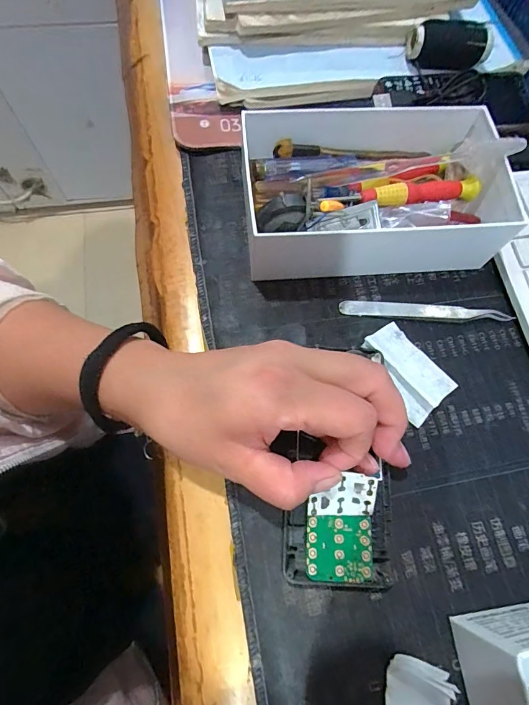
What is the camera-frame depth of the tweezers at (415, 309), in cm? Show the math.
Opposite edges: (338, 307), (513, 317)
Actual size across the line of sight ~ 12.0 cm
Size in the image = sqrt((513 - 338)**2 + (317 - 307)**2) = 175 px
Focal length ~ 390 px
Depth = focal length * actual size / size in the image = 390 * 12.0 / 175 = 26.7 cm
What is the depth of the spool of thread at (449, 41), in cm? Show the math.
Opposite edges: (406, 42), (492, 46)
Actual size across the line of sight ~ 6.8 cm
Size in the image = sqrt((492 - 406)**2 + (46 - 42)**2) = 86 px
Depth = focal length * actual size / size in the image = 390 * 6.8 / 86 = 30.8 cm
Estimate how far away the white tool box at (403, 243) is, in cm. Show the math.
Opposite edges: (245, 200), (516, 186)
Actual size across the line of sight ~ 18.6 cm
Size in the image = sqrt((516 - 245)**2 + (200 - 186)**2) = 271 px
Depth = focal length * actual size / size in the image = 390 * 18.6 / 271 = 26.8 cm
